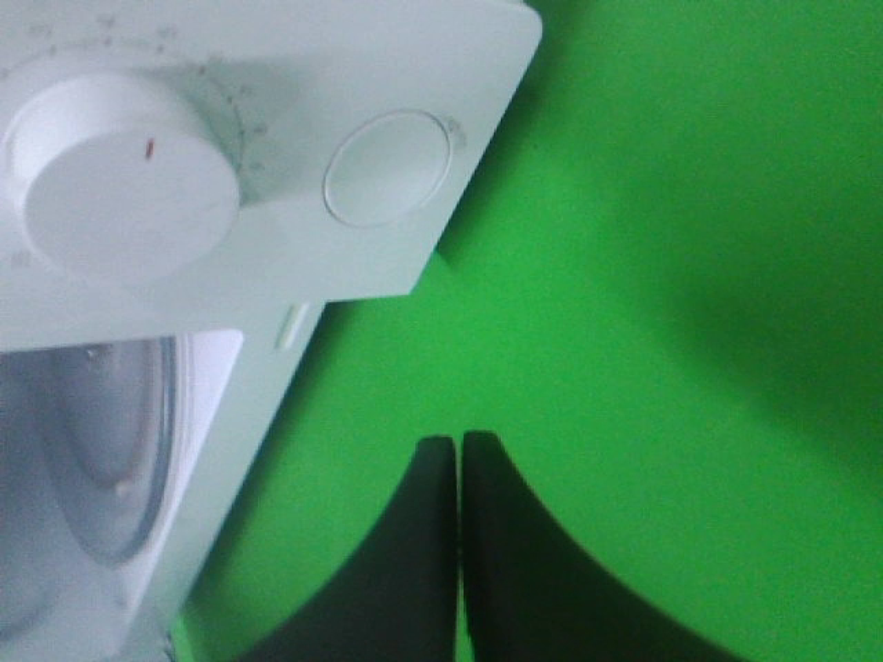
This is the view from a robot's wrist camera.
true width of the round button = 3 centimetres
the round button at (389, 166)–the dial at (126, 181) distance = 7 centimetres
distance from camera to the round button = 17 centimetres
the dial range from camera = 12 centimetres
